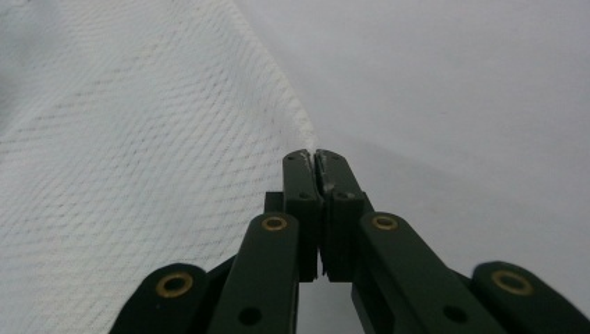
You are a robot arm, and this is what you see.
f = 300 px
In this image, the depth of point column 16, row 57 is roughly 21 cm.
Along the camera's viewing axis, point column 120, row 127 is 17 cm out.
When point column 548, row 267 and point column 81, row 184 are compared by distance to the camera, the closer is point column 548, row 267.
Subtracting the depth of point column 138, row 124 from that of point column 120, row 38 gives 3 cm.
